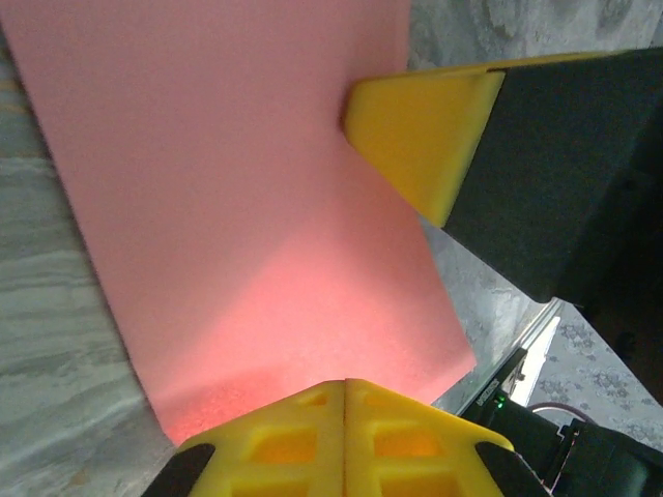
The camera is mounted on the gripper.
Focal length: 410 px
**Question:** Report the depth value at the surface at (x=642, y=300). Answer in centimeters. Leave out the unit.
**Answer:** 9.2

**Question:** Can you tell how far the surface at (x=536, y=389) is from the camera? Answer in centimeters. Leave out the unit.
**Answer:** 66.7

**Question:** I want to know how far the surface at (x=87, y=210) is from the camera. Answer in centimeters. Leave out the unit.
**Answer:** 7.1

**Question:** which one closer to camera, the surface at (x=88, y=49) or the surface at (x=261, y=241)?
**Answer:** surface at (x=88, y=49)

**Question:** What's the depth to the surface at (x=441, y=402)? Answer in centimeters. Leave out the unit.
**Answer:** 28.9

**Question:** Quick check: how far is the surface at (x=87, y=210) from the surface at (x=88, y=49)? Answer in centimeters. Leave out the unit.
**Answer:** 2.6

